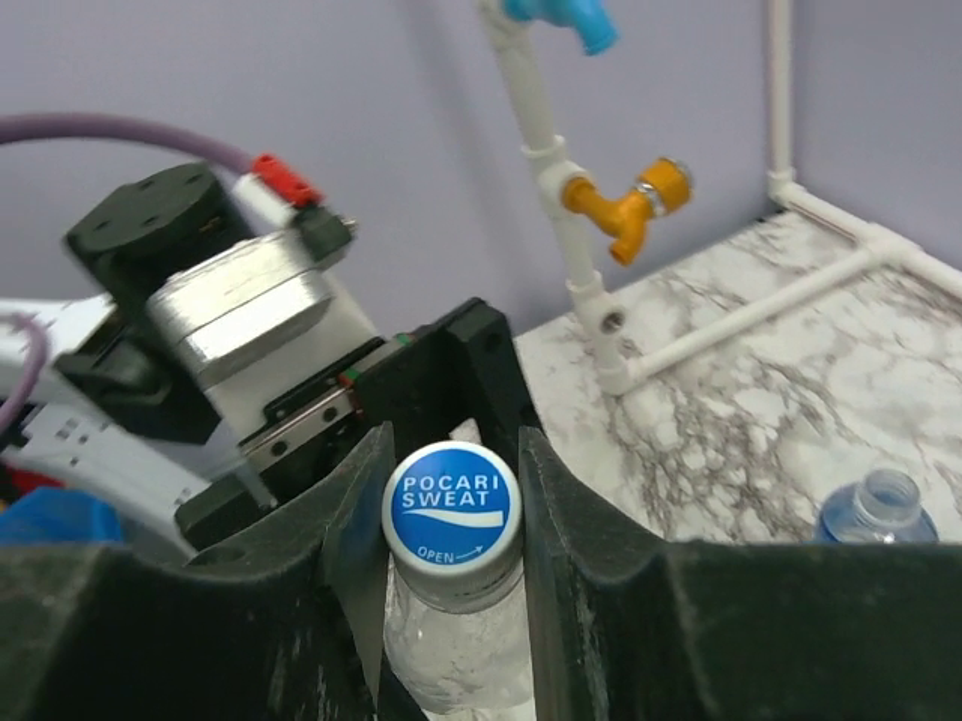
Suppose the camera faces due south. Is the blue-labelled bottle at pixel x=877, y=509 on the east or west side of the white cap at pixel x=453, y=496?
=> west
If I want a cropped picture showing the blue-labelled bottle at pixel x=877, y=509 without the white cap at pixel x=453, y=496, should I cut from the right or left side?
=> left
If a point cloud filter discards everything nearer than a cutoff distance, which of the blue-labelled bottle at pixel x=877, y=509 or the white cap at pixel x=453, y=496 could survive while the other is cut?
=> the blue-labelled bottle
